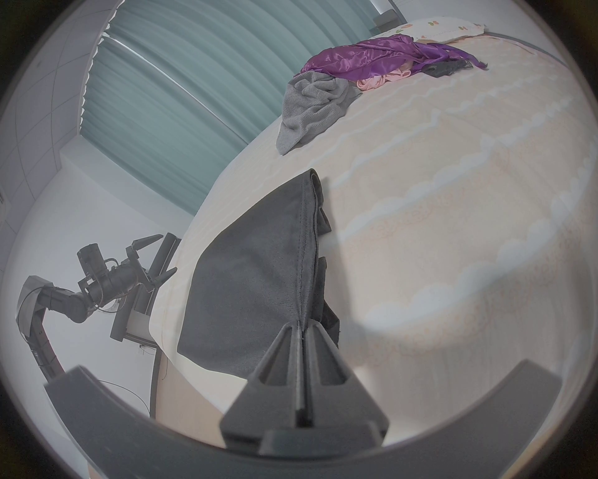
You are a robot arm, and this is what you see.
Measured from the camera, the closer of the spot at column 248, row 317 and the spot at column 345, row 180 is the spot at column 248, row 317.
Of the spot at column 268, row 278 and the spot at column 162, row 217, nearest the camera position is the spot at column 268, row 278.
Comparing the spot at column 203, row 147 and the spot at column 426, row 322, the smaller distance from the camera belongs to the spot at column 426, row 322.
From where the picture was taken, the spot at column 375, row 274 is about 4.0 inches away.
